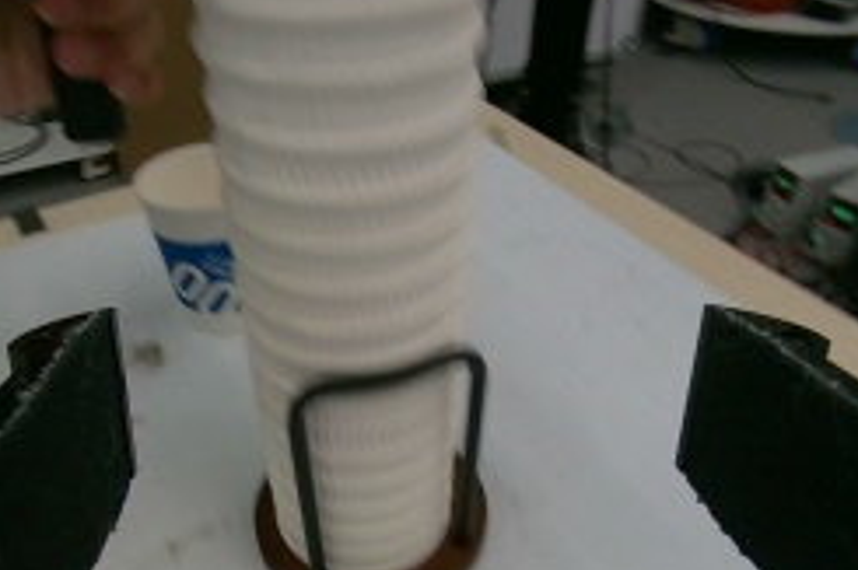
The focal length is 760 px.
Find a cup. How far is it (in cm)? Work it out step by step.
Position in the image: (180, 180)
Opposite edges: (171, 151), (202, 327)
Size in the image = √((202 − 171)² + (327 − 151)²) = 179 px
Actual size ≈ 10.5 cm
Depth = focal length × actual size ÷ size in the image = 760 × 10.5 ÷ 179 = 44.6 cm
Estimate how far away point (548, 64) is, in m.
1.40
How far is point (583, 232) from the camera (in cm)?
54.2
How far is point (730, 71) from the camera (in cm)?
254.0
